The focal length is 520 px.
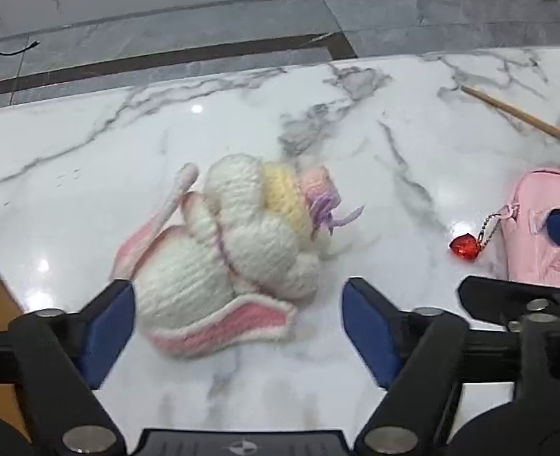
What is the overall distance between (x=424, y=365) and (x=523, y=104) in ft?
1.328

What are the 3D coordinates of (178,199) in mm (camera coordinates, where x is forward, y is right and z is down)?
(259, -51, -14)

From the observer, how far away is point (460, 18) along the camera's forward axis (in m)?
1.232

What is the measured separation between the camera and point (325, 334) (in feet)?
0.951

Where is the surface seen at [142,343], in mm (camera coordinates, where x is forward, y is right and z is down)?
(282, -77, 67)

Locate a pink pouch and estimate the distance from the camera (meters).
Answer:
[530,247], 0.286 meters

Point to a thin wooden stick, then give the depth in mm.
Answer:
(556, 134), 389 mm

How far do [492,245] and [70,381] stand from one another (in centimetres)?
30.7

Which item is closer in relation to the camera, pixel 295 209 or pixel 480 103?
pixel 295 209

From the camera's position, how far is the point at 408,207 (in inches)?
13.55

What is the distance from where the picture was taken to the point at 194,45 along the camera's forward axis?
1.125 m

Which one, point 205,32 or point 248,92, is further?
point 205,32

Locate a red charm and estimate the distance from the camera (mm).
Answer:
[465,246], 321 mm

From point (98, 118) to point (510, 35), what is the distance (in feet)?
3.898

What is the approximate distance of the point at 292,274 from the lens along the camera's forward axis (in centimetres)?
26.5

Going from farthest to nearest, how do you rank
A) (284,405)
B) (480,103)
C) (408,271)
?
(480,103) → (408,271) → (284,405)

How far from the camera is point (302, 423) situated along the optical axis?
0.259 metres

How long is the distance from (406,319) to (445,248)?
231mm

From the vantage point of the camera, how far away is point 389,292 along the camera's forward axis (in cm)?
30.6

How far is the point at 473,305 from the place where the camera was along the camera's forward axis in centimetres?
18.8

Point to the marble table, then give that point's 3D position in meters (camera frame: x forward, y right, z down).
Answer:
(74, 162), at (0.363, -0.154, -0.047)
